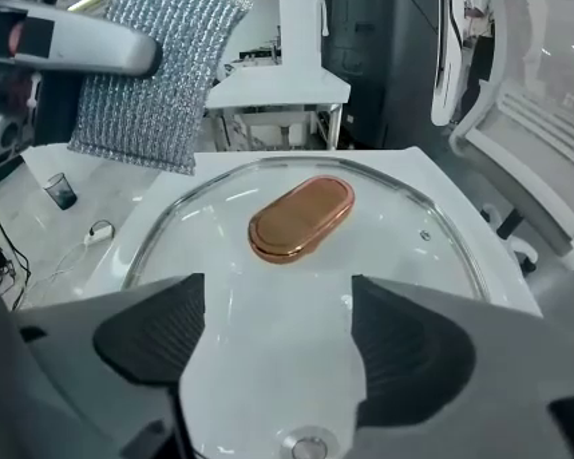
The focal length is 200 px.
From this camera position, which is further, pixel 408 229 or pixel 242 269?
pixel 242 269

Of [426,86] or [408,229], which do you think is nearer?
[408,229]

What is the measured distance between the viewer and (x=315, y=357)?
0.759 feet

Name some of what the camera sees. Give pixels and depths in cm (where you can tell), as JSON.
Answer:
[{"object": "cloth", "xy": [181, 72], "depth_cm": 9.2}, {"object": "dark bin", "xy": [386, 42], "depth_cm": 56.1}, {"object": "lid", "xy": [404, 232]}]

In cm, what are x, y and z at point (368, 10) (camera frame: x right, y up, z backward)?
(38.7, 91.8, -51.1)

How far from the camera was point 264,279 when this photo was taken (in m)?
0.284

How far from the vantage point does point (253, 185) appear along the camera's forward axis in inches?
9.32

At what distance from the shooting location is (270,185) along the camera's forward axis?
0.239m

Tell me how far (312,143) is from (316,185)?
1.321 meters

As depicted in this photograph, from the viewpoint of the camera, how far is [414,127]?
2.870 ft

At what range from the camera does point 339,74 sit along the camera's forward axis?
2.834ft

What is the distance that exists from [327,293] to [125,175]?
6.710 feet

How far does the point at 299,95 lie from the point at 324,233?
584mm

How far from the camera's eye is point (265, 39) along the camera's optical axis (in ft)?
9.398

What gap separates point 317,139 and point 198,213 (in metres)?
1.259

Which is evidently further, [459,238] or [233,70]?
[233,70]

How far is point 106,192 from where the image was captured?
1345 millimetres

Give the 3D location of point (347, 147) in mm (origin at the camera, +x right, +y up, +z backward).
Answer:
(355, 456, -1068)
